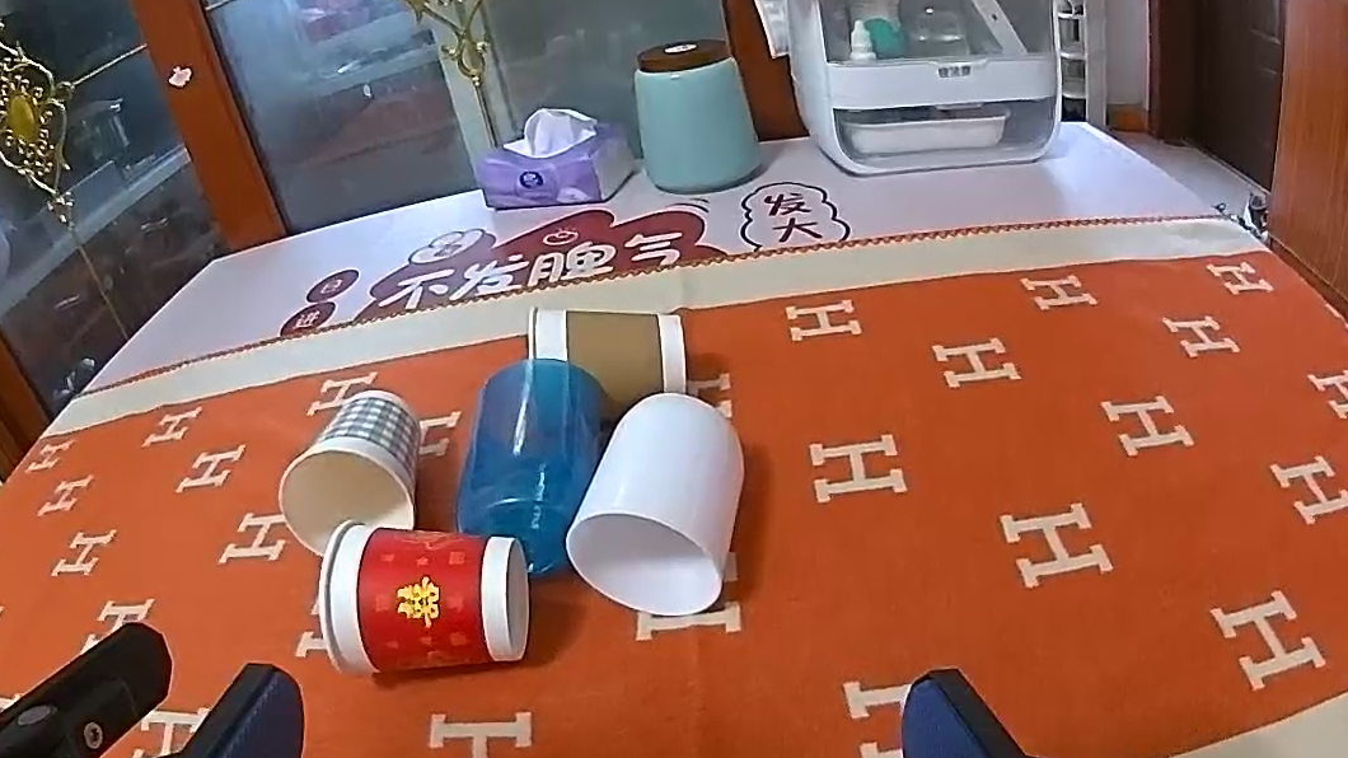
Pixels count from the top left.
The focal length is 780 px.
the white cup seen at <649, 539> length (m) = 0.102
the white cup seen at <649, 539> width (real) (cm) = 6.6
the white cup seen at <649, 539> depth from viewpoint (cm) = 32.2
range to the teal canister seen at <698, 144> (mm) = 695
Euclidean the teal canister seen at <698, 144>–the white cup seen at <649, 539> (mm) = 509
